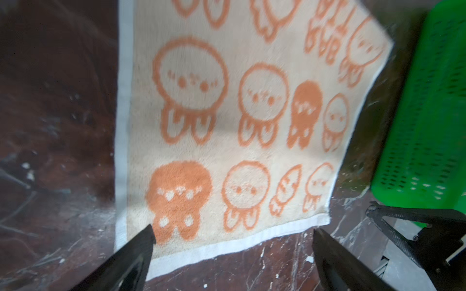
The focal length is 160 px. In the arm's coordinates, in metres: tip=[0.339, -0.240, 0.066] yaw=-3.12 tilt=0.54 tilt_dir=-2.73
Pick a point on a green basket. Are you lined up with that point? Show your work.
Green basket: pixel (420, 178)
Where the gripper would land: (200, 194)
Gap right in the image ≈ 0.309 m
Gap up in the image ≈ -0.034 m (as if seen from straight overhead; perspective puts the point's pixel above the landing spot)
Image right, in the arm's axes = (cos(yaw), sin(yaw)) = (cos(-3.12), sin(-3.12)) = (-1.000, -0.022)
Image up, in the arm's axes = (-sin(yaw), cos(yaw)) = (0.022, -1.000)
Move = gap right × image right + gap up × image up = 0.309 × (-1.000, -0.022) + (-0.034) × (0.022, -1.000) = (-0.310, 0.027) m
New position = tip + move = (0.339, -0.240) + (-0.310, 0.027) = (0.029, -0.213) m
Length of the move = √((-0.310)² + 0.027²) = 0.311 m
Lined up (within 0.02 m)? 0.311 ≥ 0.02, so no
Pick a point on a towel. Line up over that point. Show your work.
Towel: pixel (246, 80)
Where the gripper would land: (200, 194)
Gap right in the image ≈ 0.043 m
Gap up in the image ≈ 0.086 m
Image right, in the arm's axes = (cos(yaw), sin(yaw)) = (cos(-3.12), sin(-3.12)) = (-1.000, -0.022)
Image up, in the arm's axes = (-sin(yaw), cos(yaw)) = (0.022, -1.000)
Move = gap right × image right + gap up × image up = 0.043 × (-1.000, -0.022) + 0.086 × (0.022, -1.000) = (-0.041, -0.087) m
New position = tip + move = (0.339, -0.240) + (-0.041, -0.087) = (0.298, -0.327) m
Length of the move = √((-0.041)² + (-0.087)²) = 0.096 m
Lined up before the move (within 0.02 m)? 0.096 ≥ 0.02, so no
